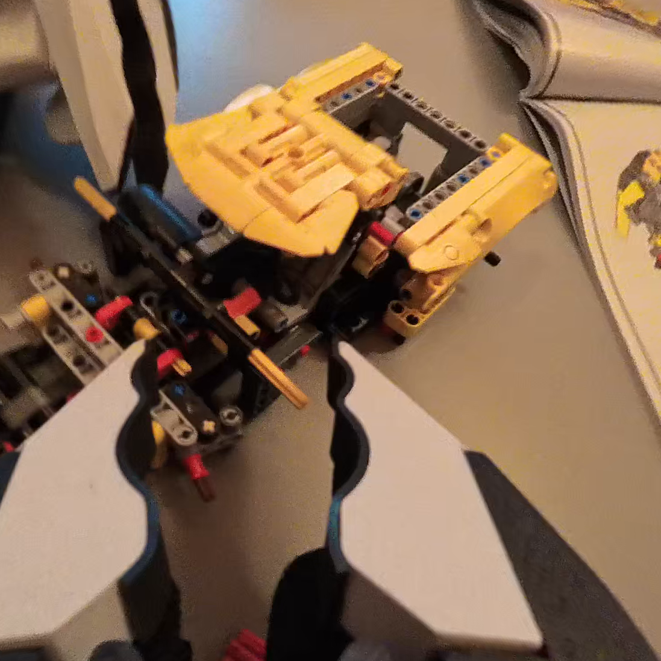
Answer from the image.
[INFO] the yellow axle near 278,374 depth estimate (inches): 6.0
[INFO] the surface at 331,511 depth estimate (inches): 3.1
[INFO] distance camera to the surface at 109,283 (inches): 7.8
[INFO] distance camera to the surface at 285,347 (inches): 7.5
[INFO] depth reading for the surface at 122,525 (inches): 2.7
